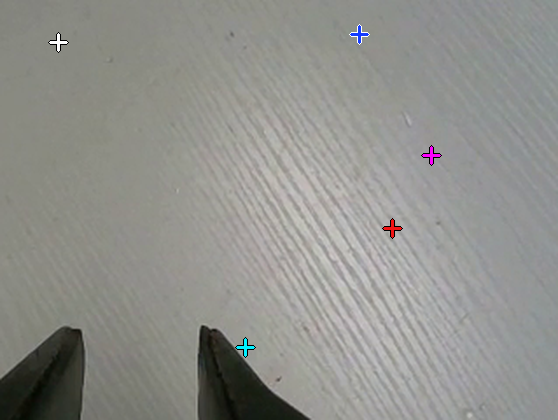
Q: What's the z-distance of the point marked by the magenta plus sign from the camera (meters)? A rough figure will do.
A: 0.29
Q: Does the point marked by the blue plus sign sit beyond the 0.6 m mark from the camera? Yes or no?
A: no
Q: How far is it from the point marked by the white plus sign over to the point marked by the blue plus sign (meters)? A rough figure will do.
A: 0.13
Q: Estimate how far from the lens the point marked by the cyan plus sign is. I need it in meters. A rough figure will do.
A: 0.27
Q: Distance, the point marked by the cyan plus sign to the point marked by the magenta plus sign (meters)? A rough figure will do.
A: 0.11
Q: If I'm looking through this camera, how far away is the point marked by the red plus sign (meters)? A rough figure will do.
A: 0.29
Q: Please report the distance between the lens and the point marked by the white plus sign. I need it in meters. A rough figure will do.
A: 0.30
